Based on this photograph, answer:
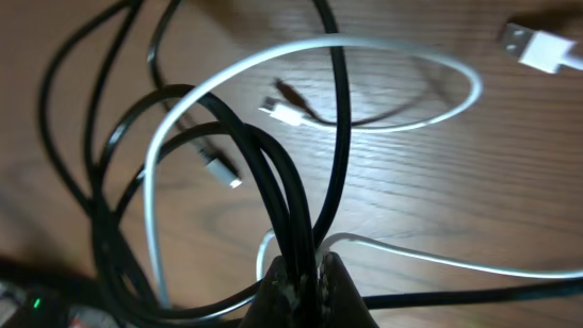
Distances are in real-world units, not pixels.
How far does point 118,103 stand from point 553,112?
256 millimetres

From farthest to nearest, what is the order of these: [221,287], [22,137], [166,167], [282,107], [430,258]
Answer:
1. [221,287]
2. [22,137]
3. [166,167]
4. [430,258]
5. [282,107]

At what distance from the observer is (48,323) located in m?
0.414

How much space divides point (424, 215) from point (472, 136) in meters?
0.062

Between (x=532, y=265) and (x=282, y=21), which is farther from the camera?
(x=532, y=265)

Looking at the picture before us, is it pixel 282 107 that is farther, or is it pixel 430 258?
pixel 430 258

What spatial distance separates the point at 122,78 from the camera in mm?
224

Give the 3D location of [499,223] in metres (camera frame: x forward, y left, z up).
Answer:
(0.206, -0.126, -0.036)

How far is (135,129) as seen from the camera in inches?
9.80

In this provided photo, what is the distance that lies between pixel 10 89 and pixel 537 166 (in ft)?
1.172

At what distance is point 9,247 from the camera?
0.439 metres

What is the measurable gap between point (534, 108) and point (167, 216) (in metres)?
0.271

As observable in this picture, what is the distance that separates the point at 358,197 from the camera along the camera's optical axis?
0.226 metres

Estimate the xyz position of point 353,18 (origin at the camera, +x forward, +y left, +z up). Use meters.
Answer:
(0.163, -0.029, 0.069)

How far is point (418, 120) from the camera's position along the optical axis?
183 millimetres

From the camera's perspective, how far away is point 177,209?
0.290 m

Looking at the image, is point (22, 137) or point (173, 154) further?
point (22, 137)

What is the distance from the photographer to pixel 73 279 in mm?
438

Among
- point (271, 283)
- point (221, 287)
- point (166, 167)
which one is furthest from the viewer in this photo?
point (221, 287)

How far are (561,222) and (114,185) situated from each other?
12.74 inches

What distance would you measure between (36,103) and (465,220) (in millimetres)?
316

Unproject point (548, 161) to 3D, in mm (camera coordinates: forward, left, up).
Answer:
(175, -133, 1)

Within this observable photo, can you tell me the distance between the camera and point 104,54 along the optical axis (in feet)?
0.713
